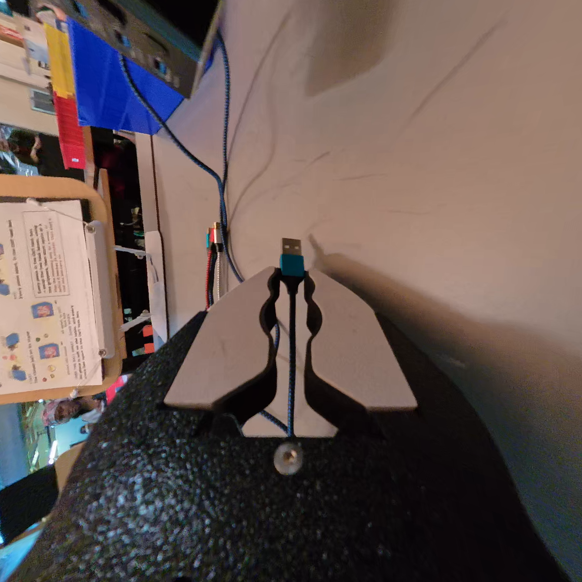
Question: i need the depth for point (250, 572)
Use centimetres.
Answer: 3.6 centimetres

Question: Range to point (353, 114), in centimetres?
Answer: 12.1 centimetres

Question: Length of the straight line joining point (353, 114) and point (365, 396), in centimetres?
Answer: 12.9 centimetres

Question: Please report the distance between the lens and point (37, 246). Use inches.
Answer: 14.2 inches

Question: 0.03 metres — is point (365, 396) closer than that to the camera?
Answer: nope

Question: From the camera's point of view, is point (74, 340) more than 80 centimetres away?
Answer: nope

